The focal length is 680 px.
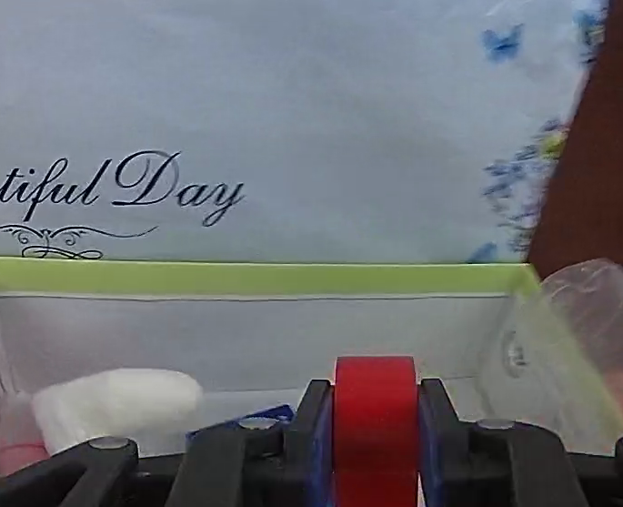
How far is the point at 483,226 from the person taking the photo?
0.331 m

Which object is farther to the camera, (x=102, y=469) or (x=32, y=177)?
(x=32, y=177)

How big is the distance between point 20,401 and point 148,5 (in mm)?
204

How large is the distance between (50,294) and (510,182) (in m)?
0.225

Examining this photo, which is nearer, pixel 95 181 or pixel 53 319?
pixel 95 181

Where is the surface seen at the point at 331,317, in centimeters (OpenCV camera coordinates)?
(1.0, 3.1, 33.4)

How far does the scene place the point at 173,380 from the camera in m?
0.237

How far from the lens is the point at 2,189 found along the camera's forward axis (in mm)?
264

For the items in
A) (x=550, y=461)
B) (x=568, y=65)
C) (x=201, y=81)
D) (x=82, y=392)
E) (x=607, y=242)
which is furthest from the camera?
(x=607, y=242)

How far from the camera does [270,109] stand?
0.270 metres

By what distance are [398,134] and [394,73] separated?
2.9 centimetres

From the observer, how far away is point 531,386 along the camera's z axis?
0.330 meters

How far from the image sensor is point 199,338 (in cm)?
32.4

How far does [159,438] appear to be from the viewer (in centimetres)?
23.8

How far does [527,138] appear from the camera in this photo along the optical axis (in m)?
0.307

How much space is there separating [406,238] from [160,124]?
0.429ft

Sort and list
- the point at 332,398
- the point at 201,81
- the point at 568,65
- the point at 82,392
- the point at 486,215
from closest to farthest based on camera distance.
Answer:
the point at 332,398, the point at 82,392, the point at 201,81, the point at 568,65, the point at 486,215

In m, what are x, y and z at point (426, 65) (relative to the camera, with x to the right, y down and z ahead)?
(0.047, -0.079, 0.273)

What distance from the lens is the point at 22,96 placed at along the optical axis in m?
0.242

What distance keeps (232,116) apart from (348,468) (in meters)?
0.179

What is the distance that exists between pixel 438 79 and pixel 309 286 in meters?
0.113

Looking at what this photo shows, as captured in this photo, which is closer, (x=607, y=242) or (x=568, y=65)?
(x=568, y=65)

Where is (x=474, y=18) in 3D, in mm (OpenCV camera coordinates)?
(67, -98, 265)
